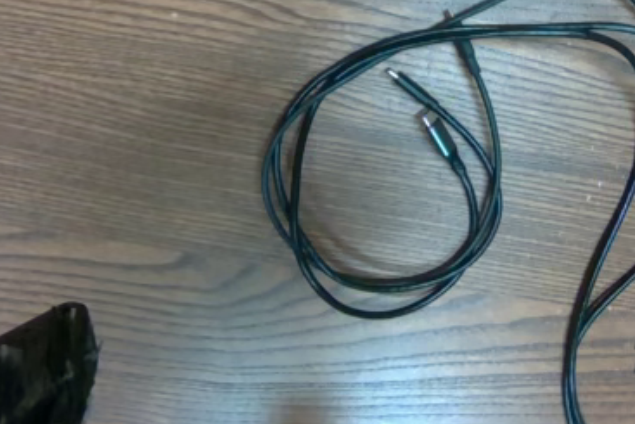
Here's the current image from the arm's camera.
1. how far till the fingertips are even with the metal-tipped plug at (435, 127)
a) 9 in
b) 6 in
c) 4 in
a
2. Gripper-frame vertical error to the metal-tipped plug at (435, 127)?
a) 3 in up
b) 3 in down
b
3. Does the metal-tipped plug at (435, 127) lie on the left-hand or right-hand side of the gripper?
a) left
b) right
b
